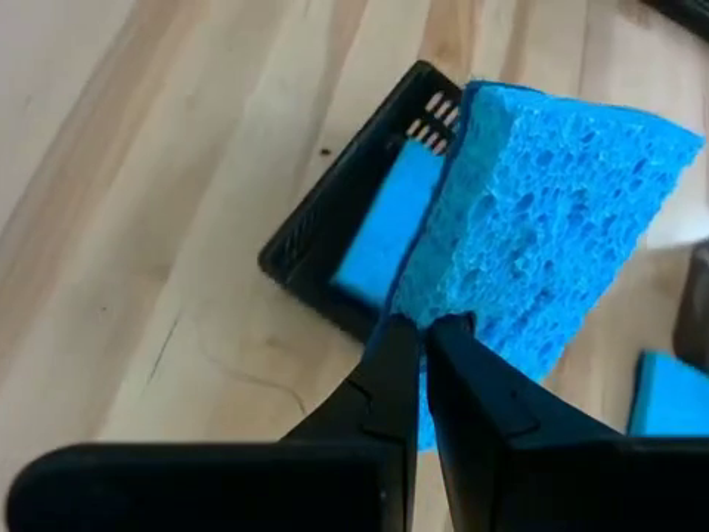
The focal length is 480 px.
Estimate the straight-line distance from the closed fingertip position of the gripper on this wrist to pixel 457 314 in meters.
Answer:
0.009

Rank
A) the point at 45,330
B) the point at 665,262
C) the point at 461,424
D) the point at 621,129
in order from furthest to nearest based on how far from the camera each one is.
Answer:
1. the point at 665,262
2. the point at 45,330
3. the point at 621,129
4. the point at 461,424

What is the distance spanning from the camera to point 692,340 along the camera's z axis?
0.335 metres

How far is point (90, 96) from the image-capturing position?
26.1cm

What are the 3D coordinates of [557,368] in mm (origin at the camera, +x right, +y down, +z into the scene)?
(132, 67, 304)

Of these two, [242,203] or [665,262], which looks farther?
[665,262]

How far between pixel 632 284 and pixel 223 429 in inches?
11.76

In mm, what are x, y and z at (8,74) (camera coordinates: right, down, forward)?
(-175, -97, 252)

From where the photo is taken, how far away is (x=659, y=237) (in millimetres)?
367

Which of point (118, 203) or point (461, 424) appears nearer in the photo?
point (461, 424)

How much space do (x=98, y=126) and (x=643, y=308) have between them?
1.222 feet

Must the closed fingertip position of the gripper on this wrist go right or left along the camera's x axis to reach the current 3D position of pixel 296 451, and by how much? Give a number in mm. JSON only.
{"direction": "left", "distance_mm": 22}

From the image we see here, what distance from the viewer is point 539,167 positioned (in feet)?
0.331

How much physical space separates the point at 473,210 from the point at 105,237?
20.7 centimetres

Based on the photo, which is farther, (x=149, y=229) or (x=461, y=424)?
(x=149, y=229)

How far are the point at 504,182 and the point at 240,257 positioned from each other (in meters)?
0.187

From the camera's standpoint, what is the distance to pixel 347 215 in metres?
0.281

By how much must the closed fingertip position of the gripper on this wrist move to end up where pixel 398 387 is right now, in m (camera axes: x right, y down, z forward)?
(-0.011, 0.001, -0.036)

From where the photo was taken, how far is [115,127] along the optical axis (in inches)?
10.27

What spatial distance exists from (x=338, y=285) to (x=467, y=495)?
0.181 metres

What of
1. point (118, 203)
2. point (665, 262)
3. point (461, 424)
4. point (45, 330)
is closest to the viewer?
point (461, 424)

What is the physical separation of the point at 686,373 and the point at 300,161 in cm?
29.5

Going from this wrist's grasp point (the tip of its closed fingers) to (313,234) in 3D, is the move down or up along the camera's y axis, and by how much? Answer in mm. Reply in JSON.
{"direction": "up", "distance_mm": 35}

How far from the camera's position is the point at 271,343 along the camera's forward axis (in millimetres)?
255

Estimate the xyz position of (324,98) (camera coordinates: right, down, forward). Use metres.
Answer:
(-0.019, -0.106, 0.306)

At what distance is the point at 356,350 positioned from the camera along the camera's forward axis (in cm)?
26.7

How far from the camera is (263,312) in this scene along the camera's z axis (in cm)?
25.8
